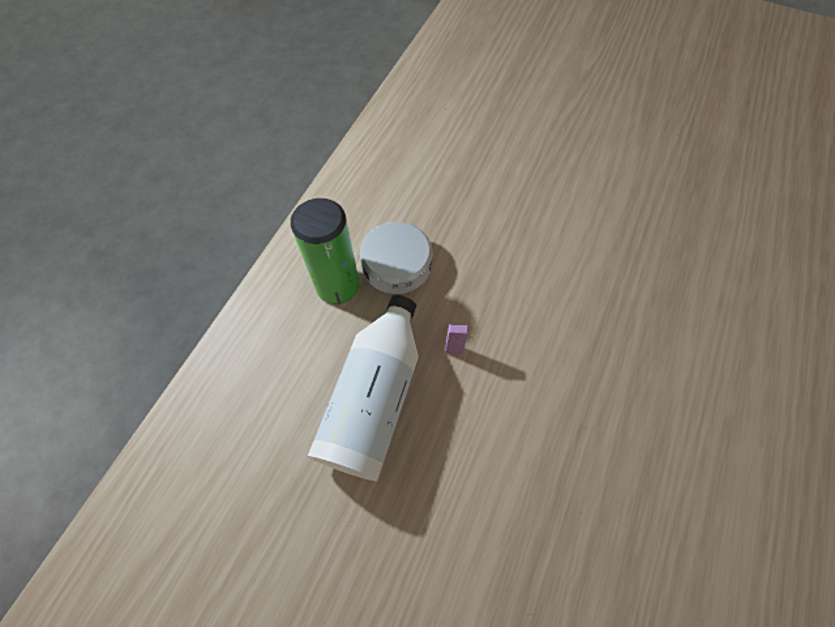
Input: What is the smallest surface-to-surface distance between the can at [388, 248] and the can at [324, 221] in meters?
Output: 0.007
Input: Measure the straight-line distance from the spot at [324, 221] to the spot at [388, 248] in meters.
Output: 0.118
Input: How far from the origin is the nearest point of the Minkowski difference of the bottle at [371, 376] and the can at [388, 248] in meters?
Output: 0.022
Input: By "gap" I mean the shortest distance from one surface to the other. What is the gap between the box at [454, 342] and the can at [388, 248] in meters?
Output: 0.078
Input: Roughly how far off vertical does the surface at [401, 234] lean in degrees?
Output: 90
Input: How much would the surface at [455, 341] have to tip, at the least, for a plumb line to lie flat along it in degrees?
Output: 0
